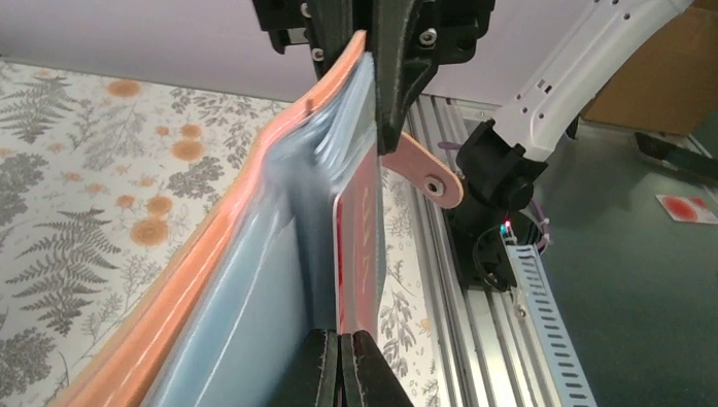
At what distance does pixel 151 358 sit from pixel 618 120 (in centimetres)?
98.7

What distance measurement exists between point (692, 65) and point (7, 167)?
3.492ft

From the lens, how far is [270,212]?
82mm

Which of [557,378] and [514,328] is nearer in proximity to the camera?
[557,378]

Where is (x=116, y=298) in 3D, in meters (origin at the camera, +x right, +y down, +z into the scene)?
(-0.241, 0.094, 0.429)

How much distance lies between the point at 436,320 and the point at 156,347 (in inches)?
18.30

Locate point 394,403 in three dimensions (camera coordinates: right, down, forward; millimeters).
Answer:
(5, 28, 63)

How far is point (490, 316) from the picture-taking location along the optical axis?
0.52 meters

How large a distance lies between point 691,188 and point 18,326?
3.202 ft

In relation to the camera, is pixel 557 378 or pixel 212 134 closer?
pixel 557 378

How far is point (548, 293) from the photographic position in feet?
1.82

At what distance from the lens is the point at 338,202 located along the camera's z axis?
9.2 cm

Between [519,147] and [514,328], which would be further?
[514,328]

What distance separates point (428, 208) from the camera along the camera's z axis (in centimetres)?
62.0

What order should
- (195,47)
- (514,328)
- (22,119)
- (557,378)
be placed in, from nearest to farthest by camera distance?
1. (557,378)
2. (514,328)
3. (22,119)
4. (195,47)

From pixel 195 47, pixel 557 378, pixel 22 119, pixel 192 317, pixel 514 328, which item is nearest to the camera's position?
pixel 192 317

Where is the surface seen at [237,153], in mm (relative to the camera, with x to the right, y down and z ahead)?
(-170, -70, 612)

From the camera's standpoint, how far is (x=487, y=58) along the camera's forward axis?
780mm

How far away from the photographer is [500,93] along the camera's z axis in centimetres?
83.2

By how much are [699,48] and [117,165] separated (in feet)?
3.08

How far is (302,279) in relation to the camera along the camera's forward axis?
0.09 meters

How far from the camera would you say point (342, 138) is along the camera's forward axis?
97 mm

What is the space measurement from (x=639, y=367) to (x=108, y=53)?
87.4 centimetres
